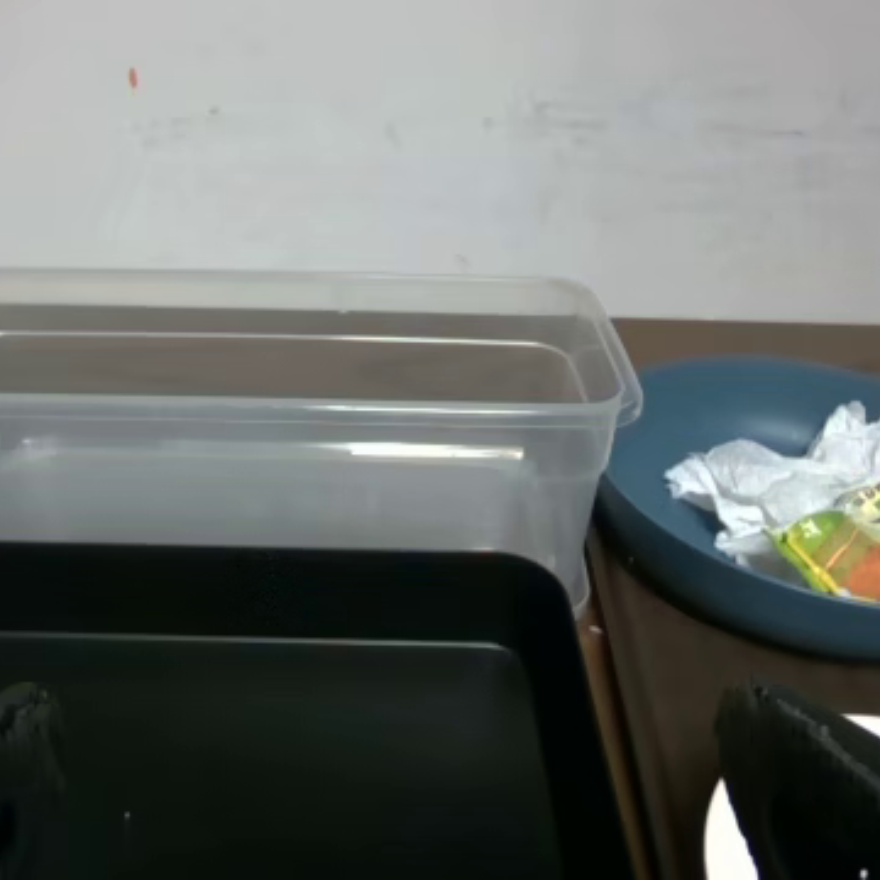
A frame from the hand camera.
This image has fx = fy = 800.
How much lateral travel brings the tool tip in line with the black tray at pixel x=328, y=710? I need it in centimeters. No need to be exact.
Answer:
Left 2 cm
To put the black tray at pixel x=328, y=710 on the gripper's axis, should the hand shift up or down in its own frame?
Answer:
Down
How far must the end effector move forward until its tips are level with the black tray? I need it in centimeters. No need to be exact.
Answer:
15 cm
